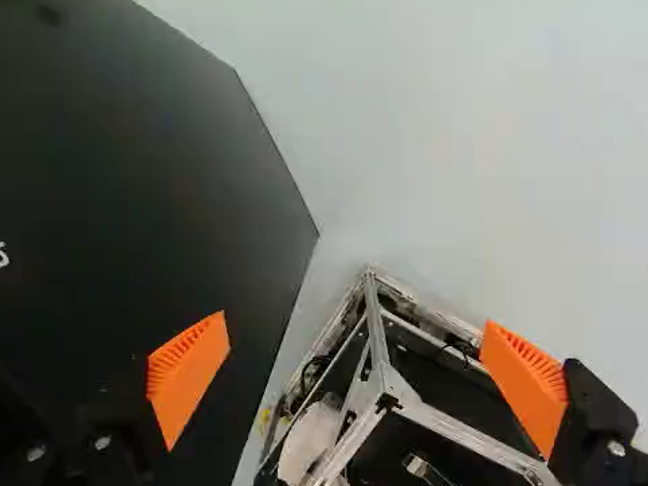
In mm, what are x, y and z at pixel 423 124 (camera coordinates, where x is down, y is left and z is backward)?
(-310, -262, -833)

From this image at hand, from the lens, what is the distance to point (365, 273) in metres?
0.883

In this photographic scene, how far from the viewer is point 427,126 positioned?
834 millimetres

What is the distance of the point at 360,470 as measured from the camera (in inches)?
18.41

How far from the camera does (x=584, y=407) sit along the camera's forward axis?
0.345 feet

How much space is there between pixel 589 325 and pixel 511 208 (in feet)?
1.545

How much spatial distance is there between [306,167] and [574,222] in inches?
30.61

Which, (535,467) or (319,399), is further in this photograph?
(319,399)

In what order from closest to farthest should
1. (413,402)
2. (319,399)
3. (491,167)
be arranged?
(413,402)
(319,399)
(491,167)

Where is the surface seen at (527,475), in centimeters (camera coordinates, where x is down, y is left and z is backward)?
(33.4, -29.1, -41.6)

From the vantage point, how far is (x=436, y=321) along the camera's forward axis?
2.907 ft

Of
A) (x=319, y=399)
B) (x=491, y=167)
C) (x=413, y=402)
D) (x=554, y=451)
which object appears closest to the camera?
(x=554, y=451)

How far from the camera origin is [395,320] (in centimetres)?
64.2

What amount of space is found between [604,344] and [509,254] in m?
0.462

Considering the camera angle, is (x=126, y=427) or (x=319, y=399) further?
(x=319, y=399)

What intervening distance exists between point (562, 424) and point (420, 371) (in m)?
0.536

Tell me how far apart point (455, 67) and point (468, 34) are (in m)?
0.079

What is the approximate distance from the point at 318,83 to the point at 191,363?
826 mm

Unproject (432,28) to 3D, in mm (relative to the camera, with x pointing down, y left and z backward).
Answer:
(-522, -267, -778)

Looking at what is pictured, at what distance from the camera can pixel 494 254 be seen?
888 millimetres

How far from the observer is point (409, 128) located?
839 millimetres

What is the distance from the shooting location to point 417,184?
0.866 meters

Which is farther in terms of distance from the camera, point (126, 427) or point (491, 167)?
point (491, 167)
